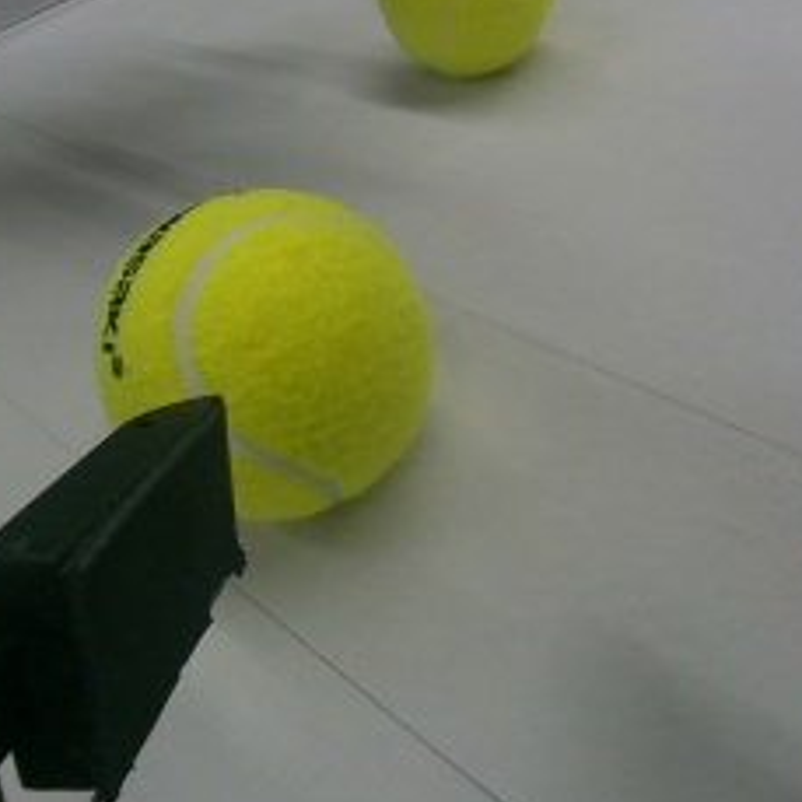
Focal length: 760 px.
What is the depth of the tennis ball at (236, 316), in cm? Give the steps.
Actual size ≈ 6.3 cm
Opposite edges: (139, 244), (408, 446)
Apparent size = √((408 - 139)² + (446 - 244)²) = 336 px
Depth = focal length · actual size / apparent size = 760 · 6.3 / 336 = 14.2 cm
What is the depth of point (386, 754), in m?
0.135
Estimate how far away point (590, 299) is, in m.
0.206
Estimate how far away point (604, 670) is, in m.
0.139
